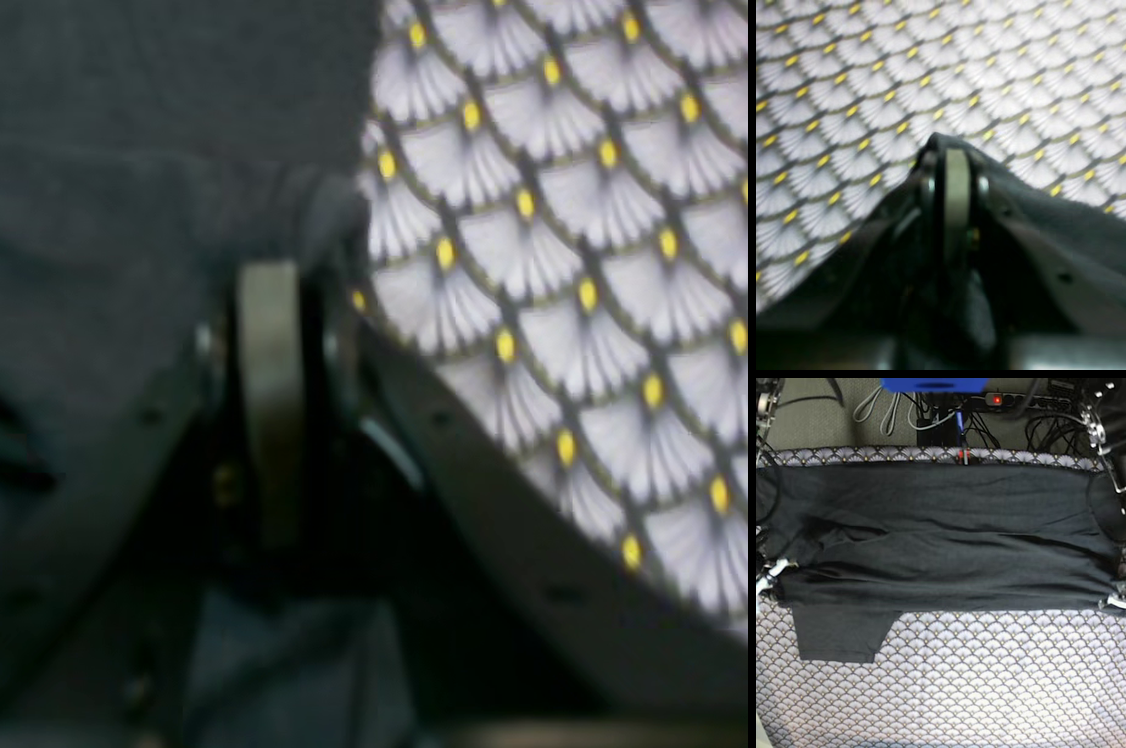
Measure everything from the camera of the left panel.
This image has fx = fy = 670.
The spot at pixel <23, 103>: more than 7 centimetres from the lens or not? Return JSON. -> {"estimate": true}
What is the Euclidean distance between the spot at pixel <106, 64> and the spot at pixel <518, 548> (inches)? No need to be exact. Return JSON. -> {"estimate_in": 6}
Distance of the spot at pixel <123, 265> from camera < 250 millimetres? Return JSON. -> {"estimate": true}
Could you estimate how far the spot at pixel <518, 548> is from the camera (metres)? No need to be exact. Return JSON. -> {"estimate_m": 0.06}
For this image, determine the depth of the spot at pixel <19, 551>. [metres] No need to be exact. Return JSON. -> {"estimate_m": 0.06}
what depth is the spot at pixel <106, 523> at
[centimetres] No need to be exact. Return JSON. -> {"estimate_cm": 6}
